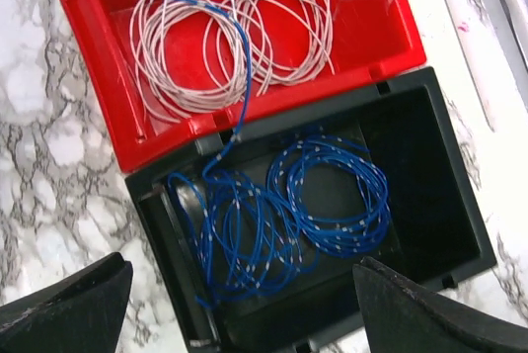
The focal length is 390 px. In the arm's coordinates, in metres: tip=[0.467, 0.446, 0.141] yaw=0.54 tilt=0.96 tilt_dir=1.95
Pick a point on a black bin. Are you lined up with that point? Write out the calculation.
Black bin: pixel (440, 223)
Where the gripper would land, going straight down: (212, 258)
Gap right in the picture ≈ 0.136 m
Gap up in the picture ≈ 0.020 m
Picture right, in the arm's axes = (cos(yaw), sin(yaw)) = (cos(0.54), sin(0.54)) = (0.858, 0.514)
Picture up, in the arm's axes = (-sin(yaw), cos(yaw)) = (-0.514, 0.858)
Move = gap right × picture right + gap up × picture up = 0.136 × (0.858, 0.514) + 0.020 × (-0.514, 0.858) = (0.106, 0.087) m
Target = tip + move = (0.467, 0.446) + (0.106, 0.087) = (0.573, 0.533) m
Distance to move = √(0.106² + 0.087²) = 0.137 m
Lined up (within 0.02 m)? 0.137 ≥ 0.02, so no
